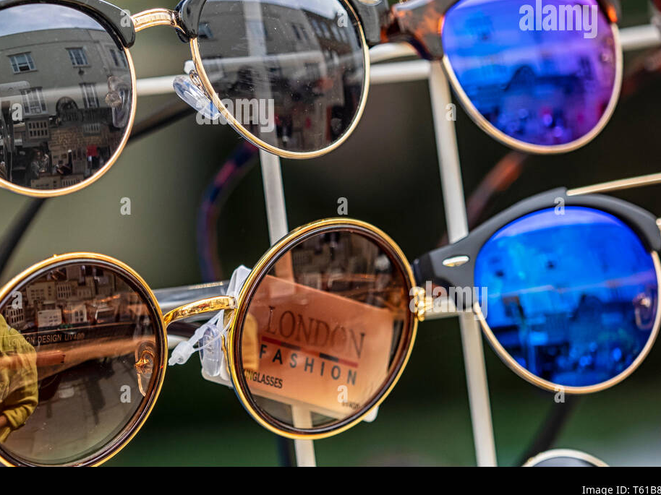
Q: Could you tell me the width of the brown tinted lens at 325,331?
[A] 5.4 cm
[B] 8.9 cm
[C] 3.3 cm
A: [A] 5.4 cm
